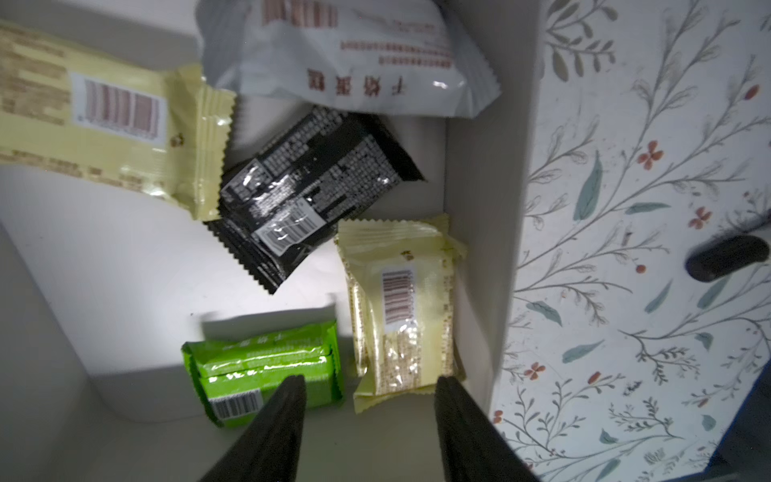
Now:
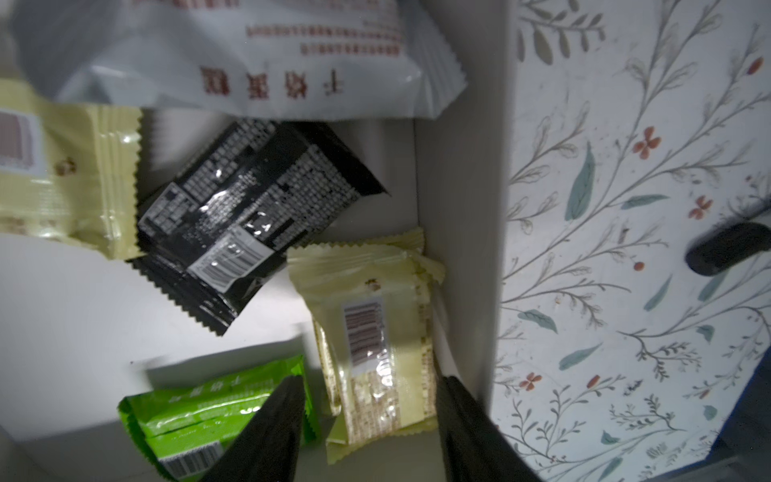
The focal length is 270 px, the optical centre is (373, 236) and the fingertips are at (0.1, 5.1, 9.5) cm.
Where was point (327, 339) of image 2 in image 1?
[364, 301]
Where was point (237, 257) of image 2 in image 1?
[297, 225]
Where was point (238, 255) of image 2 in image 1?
[298, 223]
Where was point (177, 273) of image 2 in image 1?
[241, 237]
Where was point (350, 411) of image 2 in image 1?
[380, 364]
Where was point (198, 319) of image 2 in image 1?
[256, 278]
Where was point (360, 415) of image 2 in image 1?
[387, 370]
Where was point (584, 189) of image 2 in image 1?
[591, 193]
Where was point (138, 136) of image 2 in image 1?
[230, 120]
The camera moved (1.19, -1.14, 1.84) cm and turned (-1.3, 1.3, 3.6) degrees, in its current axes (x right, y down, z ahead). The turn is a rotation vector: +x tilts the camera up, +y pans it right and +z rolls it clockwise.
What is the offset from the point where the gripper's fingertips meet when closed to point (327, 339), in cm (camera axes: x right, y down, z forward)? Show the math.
In image 1: (364, 301)
Lens distortion: small
With the camera's turn undone = (364, 301) rotated by (1.3, -1.3, -3.6) degrees = (362, 295)
Shift in y = 295 - 339 = -44 px
Pixels from centre = 295 - 236 = 59 px
Depth = (focal length * move down - pixels from centre * move ahead) / shift = (270 * (-1.14) - 59 * 1.84) / (-44) = (-307.8 - 108.56) / (-44) = -416.36 / (-44) = 9.5 cm
Right of the camera: about -1.6 cm
Down from the camera: about 3.4 cm
Offset = (right, down, depth) - fingertips = (-1.6, 3.4, 9.5) - (0.1, 5.1, 9.5) = (-1.7, -1.7, 0.0) cm
Would the fingertips close on that exact spot? maybe
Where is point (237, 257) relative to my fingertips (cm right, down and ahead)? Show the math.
In image 1: (297, 225)
Lens distortion: small
With the camera's turn undone = (297, 225) rotated by (1.3, -1.3, -3.6) degrees = (290, 224)
Shift in x = 290 - 237 = 53 px
Pixels from centre = 290 - 373 = -83 px
Depth = (focal length * move right - pixels from centre * move ahead) / shift = (270 * 1.19 - (-83) * 1.84) / 53 = (321.3 - (-152.72)) / 53 = 474.02 / 53 = 8.9 cm
Right of the camera = (x - centre x) * depth / focal length = (237 - 373) * 8.9 / 270 = -4.5 cm
Down from the camera = (y - centre y) * depth / focal length = (257 - 236) * 8.9 / 270 = 0.7 cm
Offset = (right, down, depth) - fingertips = (-4.5, 0.7, 8.9) - (0.1, 5.1, 9.5) = (-4.6, -4.4, -0.6) cm
Would the fingertips close on that exact spot? no
